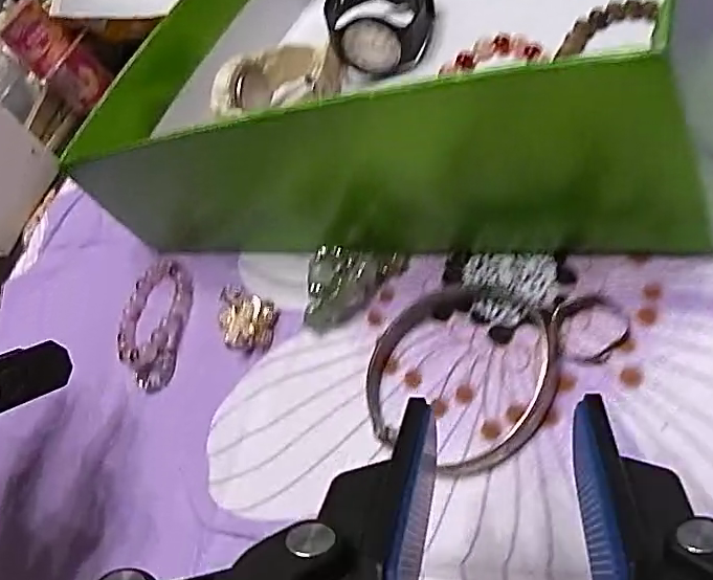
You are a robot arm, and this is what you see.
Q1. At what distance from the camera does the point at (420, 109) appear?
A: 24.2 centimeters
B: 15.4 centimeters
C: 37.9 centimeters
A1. B: 15.4 centimeters

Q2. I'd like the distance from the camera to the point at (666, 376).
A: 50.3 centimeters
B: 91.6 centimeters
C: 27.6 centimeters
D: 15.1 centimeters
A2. D: 15.1 centimeters

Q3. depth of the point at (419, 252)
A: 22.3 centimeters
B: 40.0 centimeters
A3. A: 22.3 centimeters

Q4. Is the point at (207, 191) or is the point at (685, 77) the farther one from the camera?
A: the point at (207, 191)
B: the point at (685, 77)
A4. A: the point at (207, 191)

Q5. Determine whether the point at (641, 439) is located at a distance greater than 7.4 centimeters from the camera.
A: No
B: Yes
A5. B: Yes

